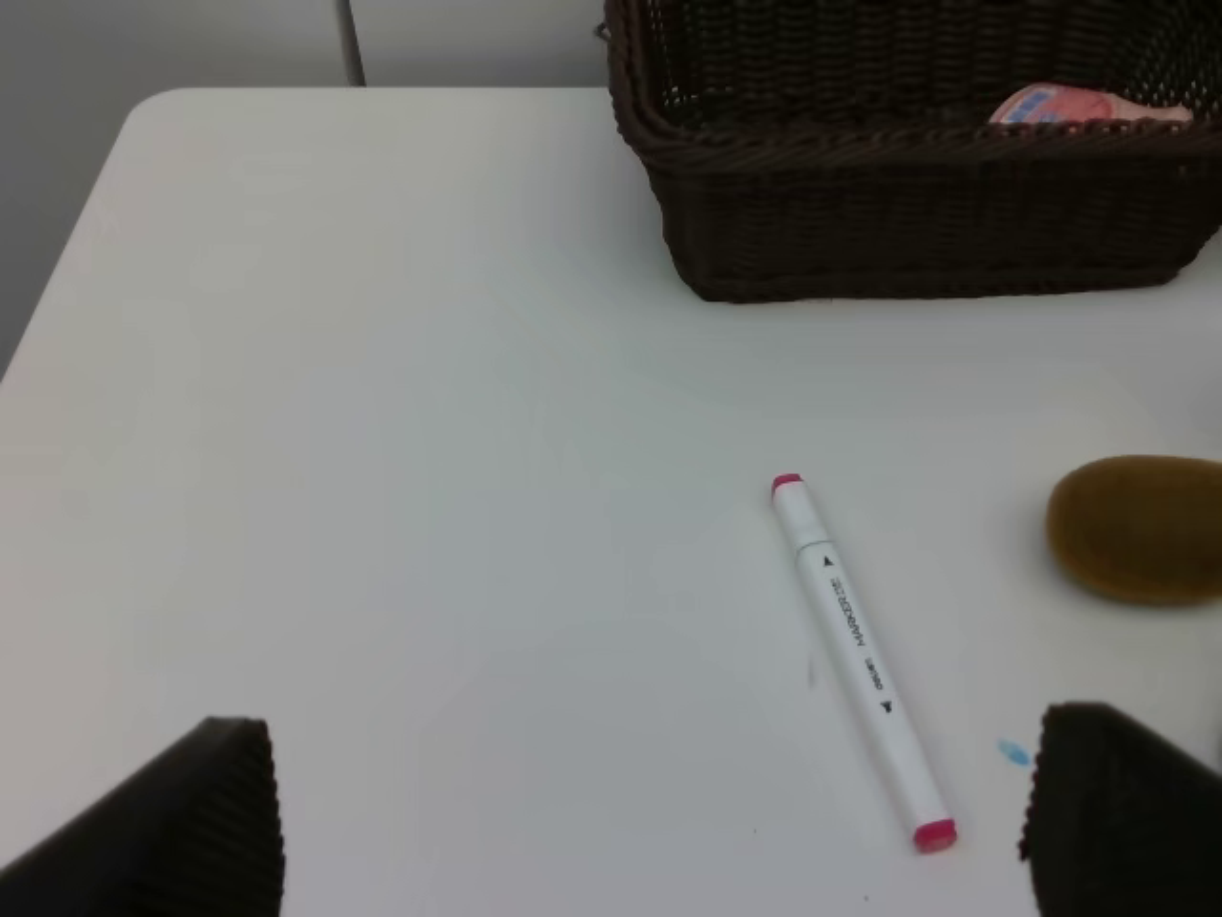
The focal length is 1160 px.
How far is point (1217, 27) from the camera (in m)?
0.586
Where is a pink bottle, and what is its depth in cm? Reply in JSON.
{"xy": [1079, 106], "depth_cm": 59.9}
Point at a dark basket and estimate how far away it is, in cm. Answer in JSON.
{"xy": [917, 230], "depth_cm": 51.5}
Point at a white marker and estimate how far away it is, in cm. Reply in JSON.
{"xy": [860, 660], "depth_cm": 40.4}
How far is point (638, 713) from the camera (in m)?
0.406
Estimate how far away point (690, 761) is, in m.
0.393
